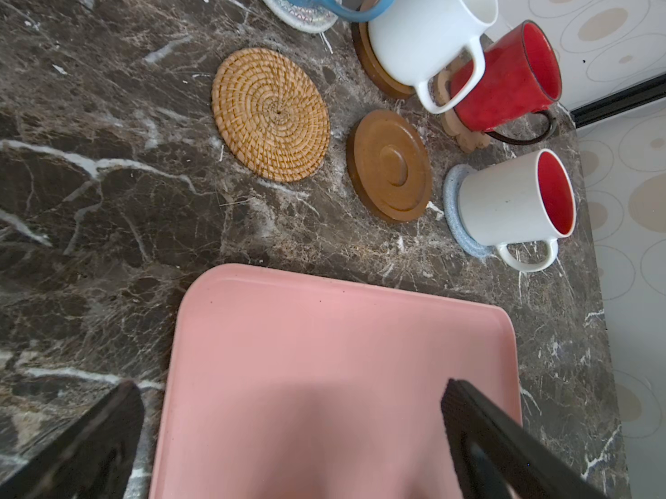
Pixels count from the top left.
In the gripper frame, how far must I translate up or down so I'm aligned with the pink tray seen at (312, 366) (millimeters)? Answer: Down: 103 mm.
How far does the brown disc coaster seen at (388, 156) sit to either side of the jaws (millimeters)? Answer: Right: 101 mm.
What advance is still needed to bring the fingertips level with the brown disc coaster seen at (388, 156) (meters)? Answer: 0.244 m.
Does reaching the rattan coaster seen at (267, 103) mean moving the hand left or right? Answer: Left.
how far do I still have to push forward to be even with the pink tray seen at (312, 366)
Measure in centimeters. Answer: 10.1 cm.
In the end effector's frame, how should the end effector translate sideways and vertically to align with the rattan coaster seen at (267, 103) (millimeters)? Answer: Left: 17 mm, up: 61 mm.
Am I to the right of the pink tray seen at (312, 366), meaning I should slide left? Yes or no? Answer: No.
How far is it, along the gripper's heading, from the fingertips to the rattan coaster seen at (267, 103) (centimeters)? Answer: 20.2 cm.
